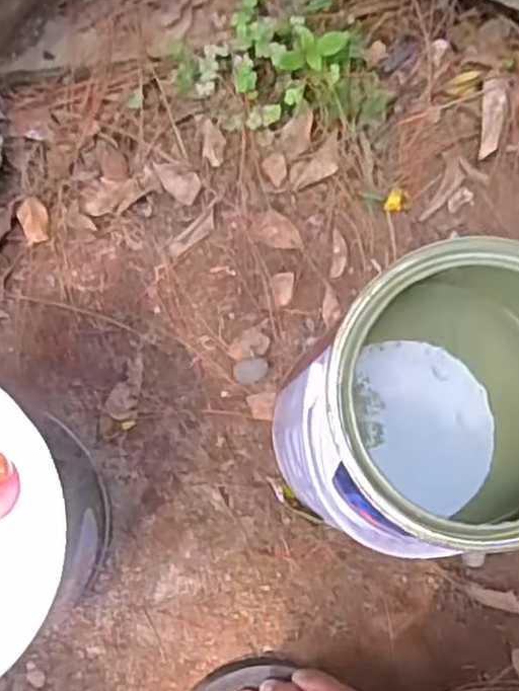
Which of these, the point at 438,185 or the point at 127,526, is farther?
the point at 438,185

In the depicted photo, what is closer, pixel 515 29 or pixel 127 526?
pixel 127 526

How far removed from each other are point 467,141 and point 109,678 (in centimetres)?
50.2

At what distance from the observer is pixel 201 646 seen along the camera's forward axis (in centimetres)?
55.8

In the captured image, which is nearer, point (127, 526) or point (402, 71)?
point (127, 526)

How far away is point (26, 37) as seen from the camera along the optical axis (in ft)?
2.005

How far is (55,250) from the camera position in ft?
1.978

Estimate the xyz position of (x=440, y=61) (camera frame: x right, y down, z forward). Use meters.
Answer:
(0.139, -0.217, 0.663)

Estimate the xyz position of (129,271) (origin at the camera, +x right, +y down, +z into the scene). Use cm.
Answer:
(-10.2, -5.5, 61.1)

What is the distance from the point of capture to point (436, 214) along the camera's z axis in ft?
2.127

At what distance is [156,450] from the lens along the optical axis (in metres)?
0.585

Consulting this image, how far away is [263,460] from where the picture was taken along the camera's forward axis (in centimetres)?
59.1

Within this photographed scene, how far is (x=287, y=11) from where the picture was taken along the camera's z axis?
619mm

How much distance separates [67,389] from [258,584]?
20.9cm

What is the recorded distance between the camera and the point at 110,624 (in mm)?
551

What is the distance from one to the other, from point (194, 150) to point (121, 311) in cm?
13.6

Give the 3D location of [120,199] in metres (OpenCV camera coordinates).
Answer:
(-0.109, -0.110, 0.618)

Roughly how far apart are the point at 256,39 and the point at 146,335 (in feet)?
0.751

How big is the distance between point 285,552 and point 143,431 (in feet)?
0.469

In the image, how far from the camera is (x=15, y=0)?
579 mm

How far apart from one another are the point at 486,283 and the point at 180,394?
23.3 centimetres
